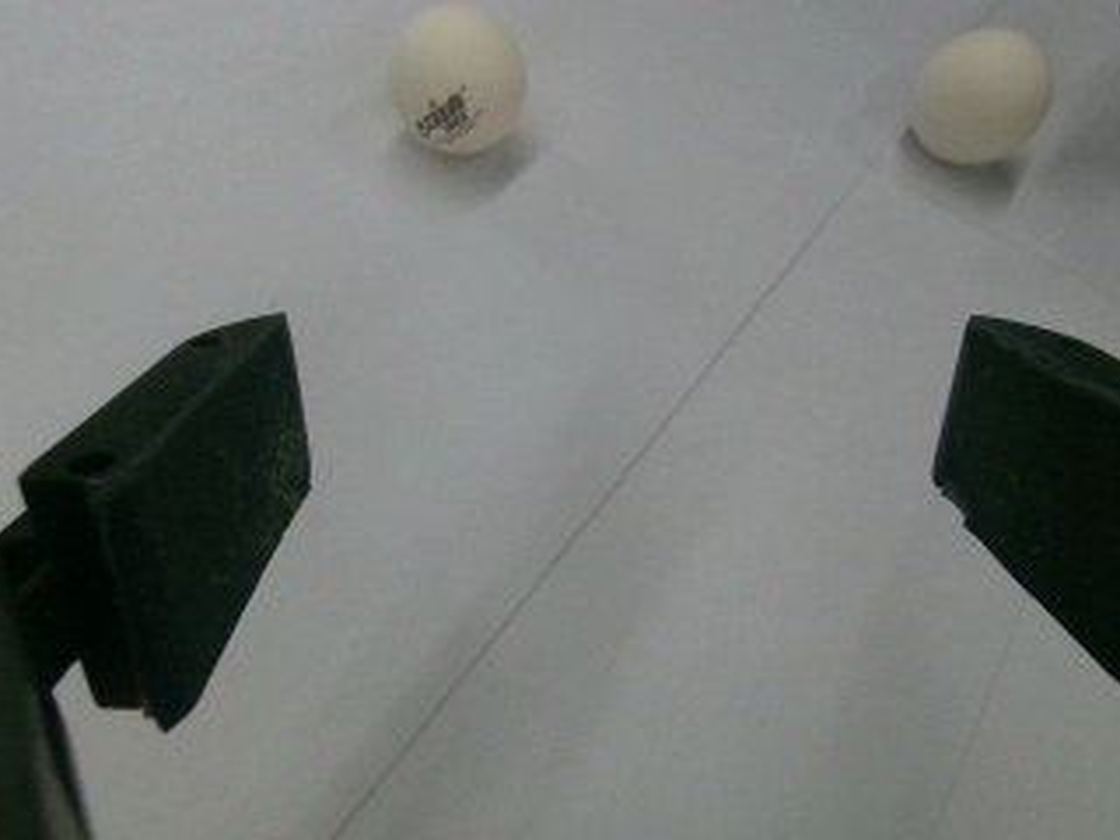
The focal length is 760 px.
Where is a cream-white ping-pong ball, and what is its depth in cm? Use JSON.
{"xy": [456, 71], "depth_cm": 20.0}
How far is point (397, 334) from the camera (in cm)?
19.4
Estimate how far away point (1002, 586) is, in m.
0.18
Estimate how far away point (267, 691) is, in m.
0.15
